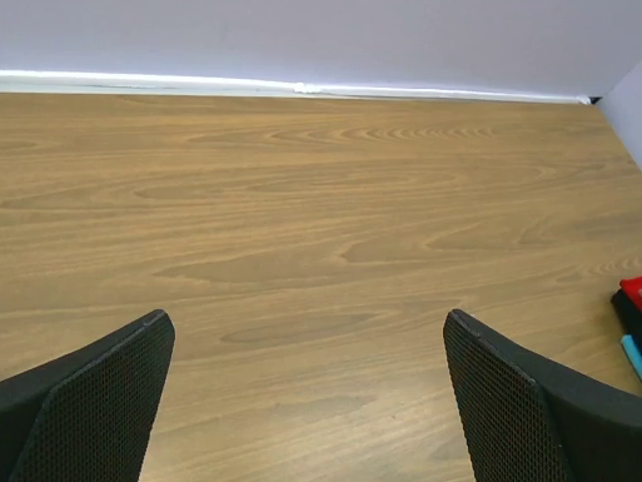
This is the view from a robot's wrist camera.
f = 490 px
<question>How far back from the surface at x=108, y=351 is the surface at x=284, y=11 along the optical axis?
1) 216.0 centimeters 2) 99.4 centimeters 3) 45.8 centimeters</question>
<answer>3) 45.8 centimeters</answer>
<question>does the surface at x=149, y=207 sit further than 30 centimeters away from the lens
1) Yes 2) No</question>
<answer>1) Yes</answer>
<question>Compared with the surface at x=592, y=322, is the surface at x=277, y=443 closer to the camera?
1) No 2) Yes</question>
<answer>2) Yes</answer>
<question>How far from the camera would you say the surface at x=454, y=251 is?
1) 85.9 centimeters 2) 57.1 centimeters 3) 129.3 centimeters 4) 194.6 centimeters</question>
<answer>2) 57.1 centimeters</answer>
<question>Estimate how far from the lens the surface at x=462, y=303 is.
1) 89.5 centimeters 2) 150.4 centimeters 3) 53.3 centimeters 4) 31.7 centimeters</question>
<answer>3) 53.3 centimeters</answer>
